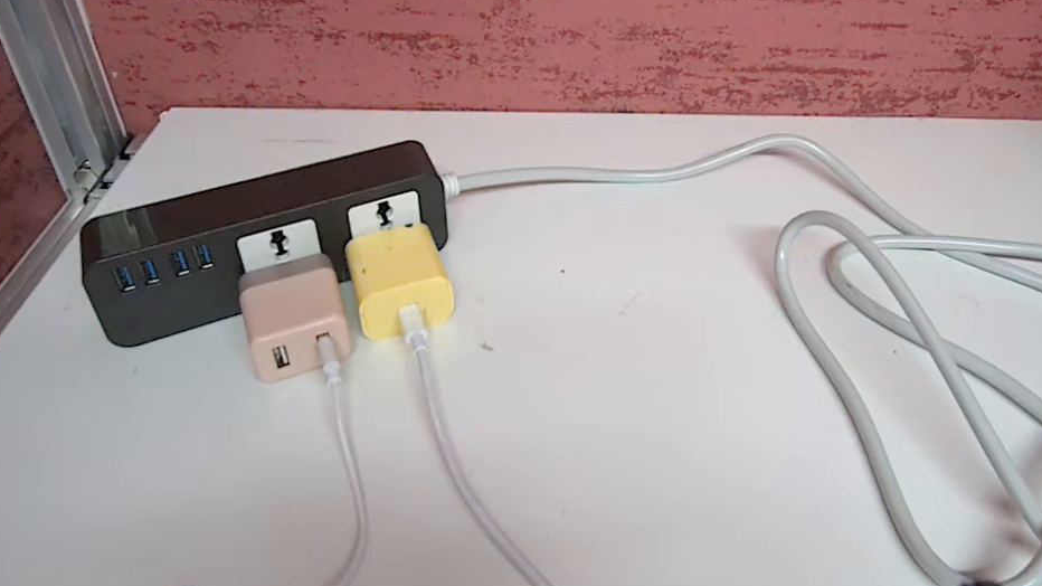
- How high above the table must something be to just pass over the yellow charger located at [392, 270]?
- 2.6 cm
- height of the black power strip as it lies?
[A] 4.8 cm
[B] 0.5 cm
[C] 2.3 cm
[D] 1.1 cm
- A
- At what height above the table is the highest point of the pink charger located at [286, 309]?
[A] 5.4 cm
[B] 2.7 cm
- B
